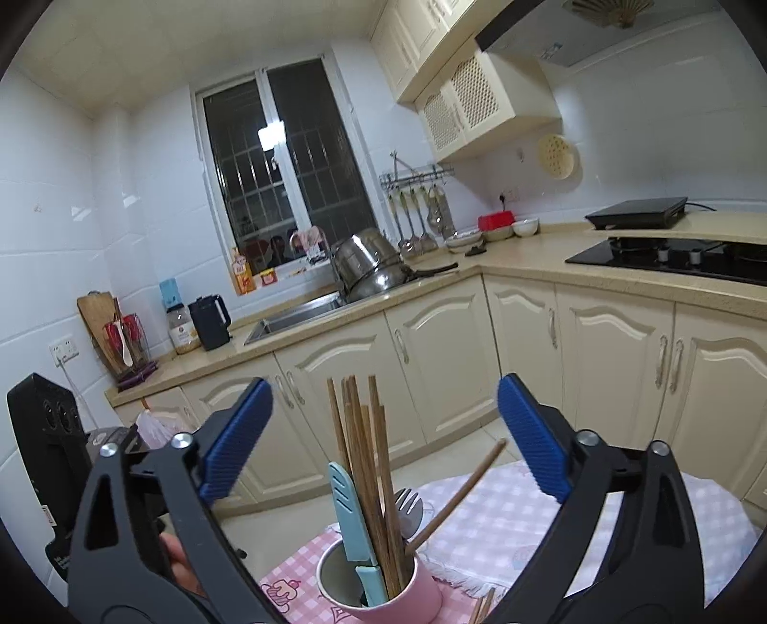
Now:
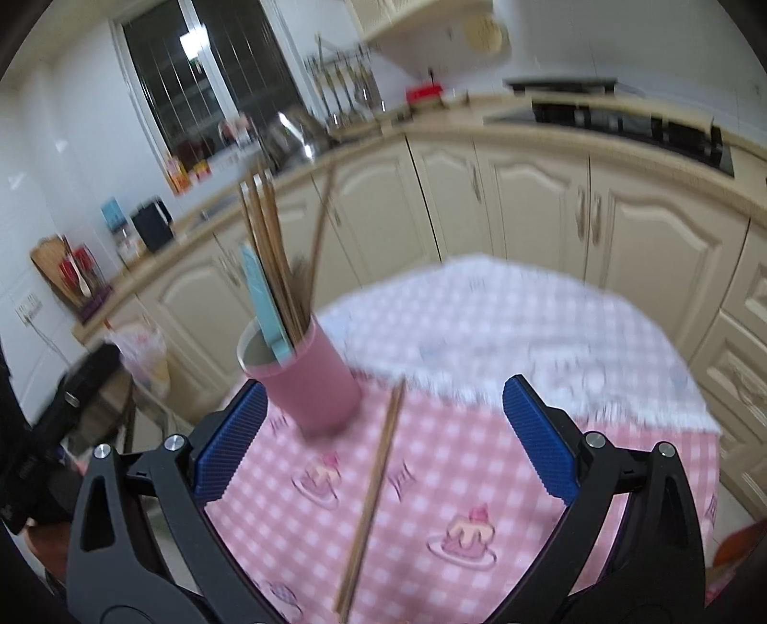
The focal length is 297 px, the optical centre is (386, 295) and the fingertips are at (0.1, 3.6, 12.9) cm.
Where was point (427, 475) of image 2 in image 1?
out of view
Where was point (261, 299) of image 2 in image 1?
[349, 518]
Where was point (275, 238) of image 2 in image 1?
[382, 474]
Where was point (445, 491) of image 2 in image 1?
out of view
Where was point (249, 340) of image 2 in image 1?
[329, 549]
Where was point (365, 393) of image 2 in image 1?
[446, 602]
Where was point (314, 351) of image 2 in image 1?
[412, 590]
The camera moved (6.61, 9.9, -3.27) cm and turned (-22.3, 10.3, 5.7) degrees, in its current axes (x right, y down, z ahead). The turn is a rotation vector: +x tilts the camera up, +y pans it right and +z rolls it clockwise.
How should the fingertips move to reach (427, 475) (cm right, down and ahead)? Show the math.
Match in image 1: out of view, so can't triangulate
Depth by eye ~ 21.5 cm
Right of the camera ~ 3.5 cm
Down from the camera ~ 15.2 cm
From the fingertips = (right, down, depth) - fingertips = (3.5, 15.2, 21.5) - (0.1, 3.6, 12.9) = (3.4, 11.6, 8.6) cm
Would closing now pinch that exact spot? no
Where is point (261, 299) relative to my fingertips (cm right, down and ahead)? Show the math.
Match in image 1: (349, 518)
Lens distortion: too large to triangulate
Depth by eye ~ 26.1 cm
Right of the camera ~ -11.7 cm
Down from the camera ~ 0.4 cm
From the fingertips = (right, down, depth) - fingertips = (-11.7, 0.4, 26.1) - (0.1, 3.6, 12.9) = (-11.8, -3.2, 13.2) cm
Would closing now pinch that exact spot? no
